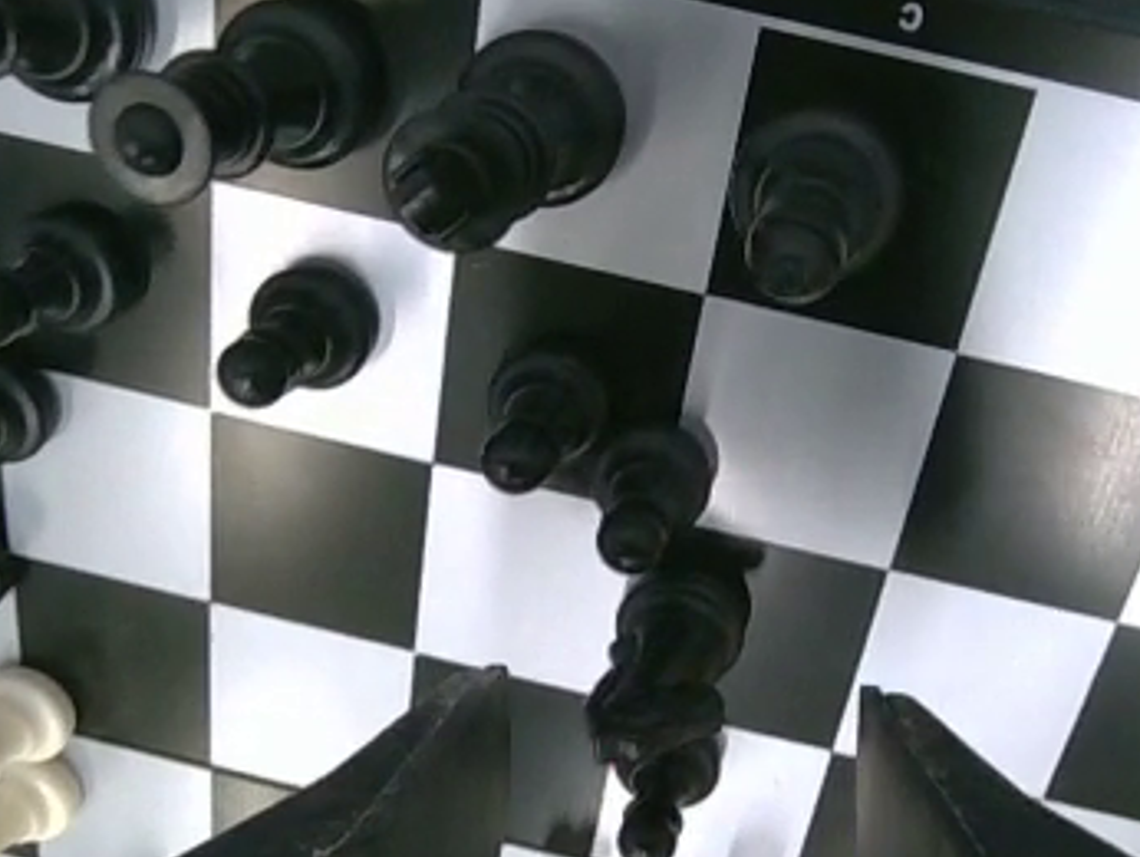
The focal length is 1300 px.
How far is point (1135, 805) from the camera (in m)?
0.187
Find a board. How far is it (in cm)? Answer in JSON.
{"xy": [1059, 492], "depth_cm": 16.5}
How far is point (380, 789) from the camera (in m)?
0.107
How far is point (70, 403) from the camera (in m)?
0.178
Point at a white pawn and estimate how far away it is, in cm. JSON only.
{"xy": [18, 710], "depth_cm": 19.8}
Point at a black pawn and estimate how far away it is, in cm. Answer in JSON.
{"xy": [311, 337], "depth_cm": 15.7}
